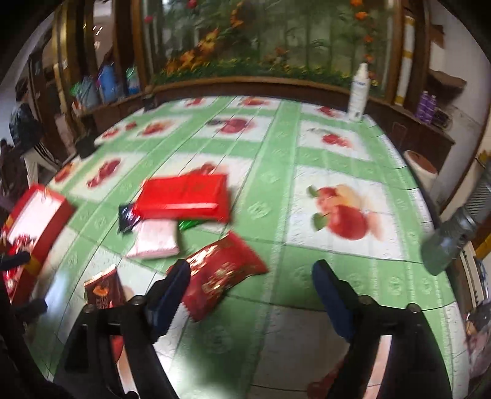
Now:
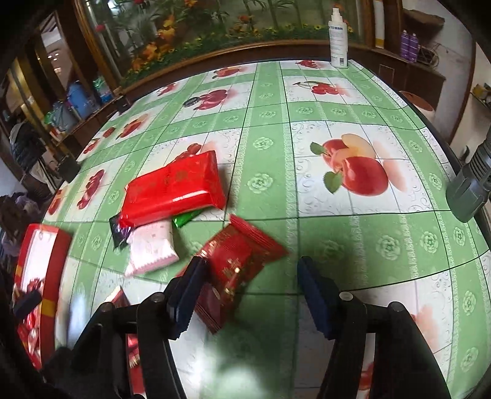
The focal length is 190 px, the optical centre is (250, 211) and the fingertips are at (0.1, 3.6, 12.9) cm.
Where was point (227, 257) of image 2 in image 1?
[220, 263]
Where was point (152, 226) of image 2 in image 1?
[161, 222]
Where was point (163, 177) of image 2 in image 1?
[179, 184]
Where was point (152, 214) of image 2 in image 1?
[163, 212]
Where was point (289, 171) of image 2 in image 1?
[285, 205]
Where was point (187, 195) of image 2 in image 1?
[197, 205]
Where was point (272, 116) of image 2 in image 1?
[283, 155]
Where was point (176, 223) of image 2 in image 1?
[181, 226]
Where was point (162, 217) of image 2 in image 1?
[171, 217]
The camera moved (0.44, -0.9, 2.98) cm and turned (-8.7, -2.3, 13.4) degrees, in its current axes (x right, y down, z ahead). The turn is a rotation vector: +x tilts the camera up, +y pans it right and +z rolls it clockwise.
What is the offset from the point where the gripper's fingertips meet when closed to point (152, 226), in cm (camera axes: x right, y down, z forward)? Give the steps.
Match in image 1: (161, 222)
Lens distortion: too large to triangulate
Estimated depth ≈ 14.4 cm
Right of the camera ≈ -8.2 cm
Down from the camera ≈ 1.3 cm
From the fingertips = (right, down, depth) - fingertips = (-8.2, 1.3, 14.4) - (0.1, 3.6, 12.9) = (-8.3, -2.3, 1.5) cm
Between the fingers? no
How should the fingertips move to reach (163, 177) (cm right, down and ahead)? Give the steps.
Match in image 1: (179, 184)
Lens distortion: too large to triangulate
Estimated depth ≈ 15.4 cm
Right of the camera ≈ -7.7 cm
Down from the camera ≈ -3.0 cm
From the fingertips = (right, down, depth) - fingertips = (-7.7, -3.0, 15.4) - (0.1, 3.6, 12.9) = (-7.8, -6.6, 2.5) cm
Between the fingers? no
